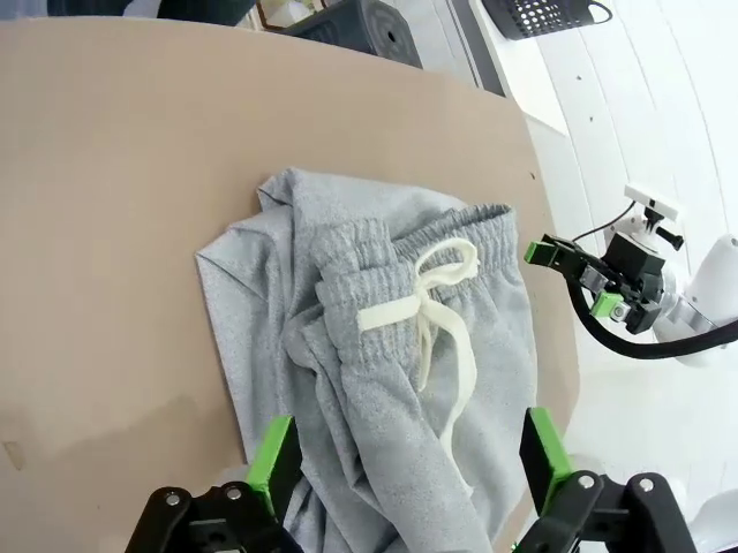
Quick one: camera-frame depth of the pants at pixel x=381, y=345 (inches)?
7.4 inches
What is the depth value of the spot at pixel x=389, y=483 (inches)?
6.8 inches
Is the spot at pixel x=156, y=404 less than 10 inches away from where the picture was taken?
Yes
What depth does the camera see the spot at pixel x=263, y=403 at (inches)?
8.0 inches
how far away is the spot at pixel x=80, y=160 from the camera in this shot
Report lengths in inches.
5.6 inches
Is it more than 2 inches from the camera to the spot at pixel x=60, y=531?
Yes
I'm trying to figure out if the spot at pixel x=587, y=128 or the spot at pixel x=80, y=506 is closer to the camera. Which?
The spot at pixel x=80, y=506
